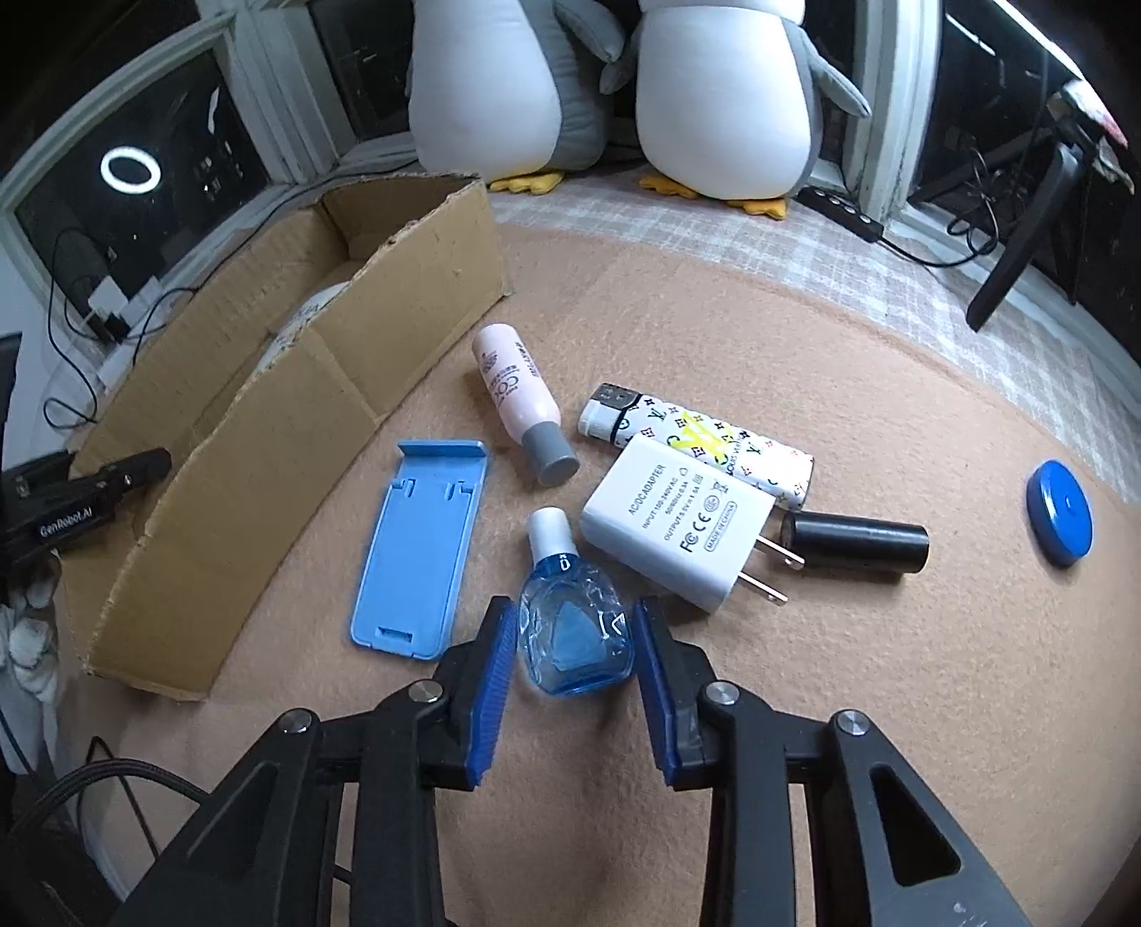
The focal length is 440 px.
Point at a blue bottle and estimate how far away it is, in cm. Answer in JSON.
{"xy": [576, 645], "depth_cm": 11.0}
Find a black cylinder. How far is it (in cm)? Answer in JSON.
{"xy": [838, 542], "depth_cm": 11.5}
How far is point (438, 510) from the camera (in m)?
0.15
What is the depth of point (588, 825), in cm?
10.0
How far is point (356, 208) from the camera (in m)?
0.21
